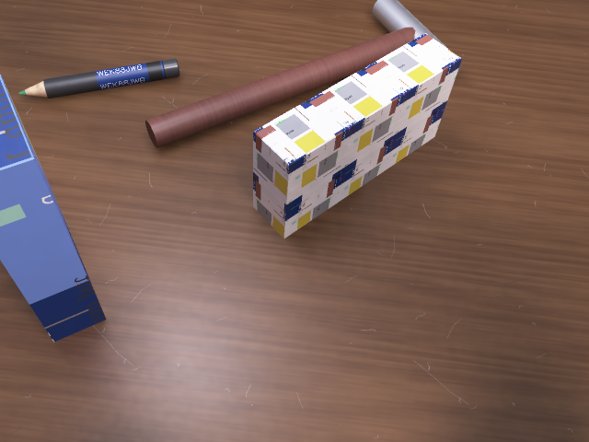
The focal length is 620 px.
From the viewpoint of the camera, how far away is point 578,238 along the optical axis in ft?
1.62

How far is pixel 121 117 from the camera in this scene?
0.54 meters

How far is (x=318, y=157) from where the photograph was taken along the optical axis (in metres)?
0.42

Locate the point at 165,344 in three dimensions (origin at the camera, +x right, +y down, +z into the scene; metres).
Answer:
(-0.089, 0.085, 0.423)

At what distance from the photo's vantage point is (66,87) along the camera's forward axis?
0.54 metres

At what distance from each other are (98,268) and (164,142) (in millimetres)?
121

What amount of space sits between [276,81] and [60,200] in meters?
0.21

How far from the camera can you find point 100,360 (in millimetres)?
415

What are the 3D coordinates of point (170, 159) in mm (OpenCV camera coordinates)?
(-104, -51, 517)

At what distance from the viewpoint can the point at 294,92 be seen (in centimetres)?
55.1

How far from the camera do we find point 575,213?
0.51 metres

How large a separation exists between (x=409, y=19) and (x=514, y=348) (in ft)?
1.09

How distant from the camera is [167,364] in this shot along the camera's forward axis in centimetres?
41.5

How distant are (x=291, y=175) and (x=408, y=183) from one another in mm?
139

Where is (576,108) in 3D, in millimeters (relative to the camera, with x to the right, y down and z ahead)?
(264, -106, 578)

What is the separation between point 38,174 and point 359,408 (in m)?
0.25

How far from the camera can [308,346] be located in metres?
0.43

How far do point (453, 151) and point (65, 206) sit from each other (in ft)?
1.07
